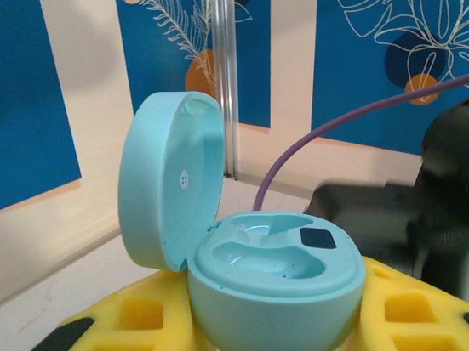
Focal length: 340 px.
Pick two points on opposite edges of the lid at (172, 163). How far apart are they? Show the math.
True span ≈ 3.6 cm
Opposite edges: (159, 269), (181, 92)
Apparent span = sqrt((181 - 159)^2 + (269 - 92)^2) = 178 px
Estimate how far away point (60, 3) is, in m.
0.500
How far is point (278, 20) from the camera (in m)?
0.747
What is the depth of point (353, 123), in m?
0.756
